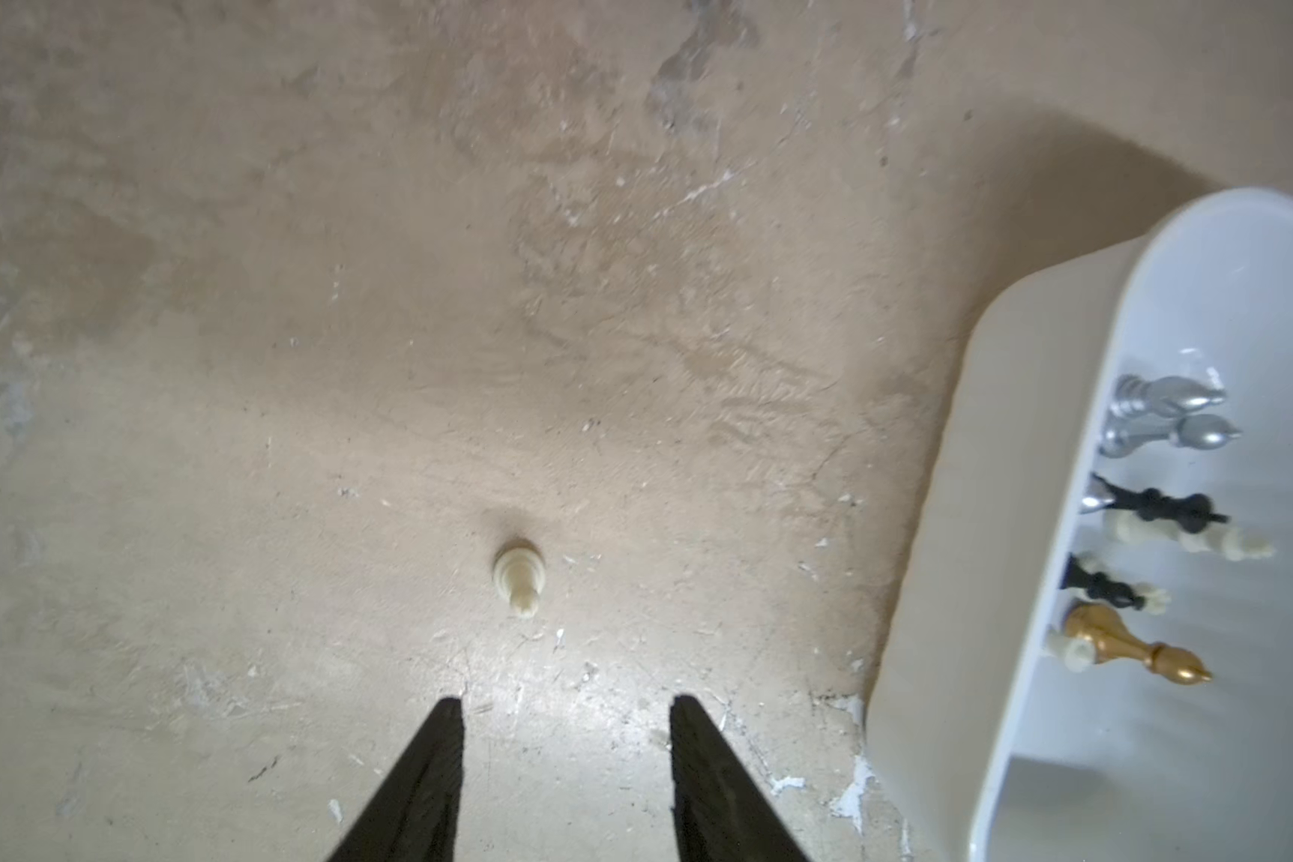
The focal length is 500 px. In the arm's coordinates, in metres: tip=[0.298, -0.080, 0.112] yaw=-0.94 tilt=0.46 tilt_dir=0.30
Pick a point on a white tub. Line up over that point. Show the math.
White tub: at (1105, 782)
Spot straight below the gripper: (533, 580)
Error right in the picture ≈ 0.266 m
Error up in the picture ≈ -0.102 m
Picture right, in the arm's axes = (cos(yaw), sin(yaw)) = (cos(-0.94), sin(-0.94)) = (0.590, -0.808)
Picture up, in the arm's axes = (-sin(yaw), cos(yaw)) = (0.808, 0.590)
Move = error right × picture right + error up × picture up = 0.266 × (0.590, -0.808) + (-0.102) × (0.808, 0.590) = (0.075, -0.275) m
Target = tip + move = (0.298, -0.080) + (0.075, -0.275) = (0.373, -0.355) m
Length of the move = √(0.075² + (-0.275)²) = 0.285 m
Lined up before moving (within 0.02 m)? 0.285 ≥ 0.02, so no
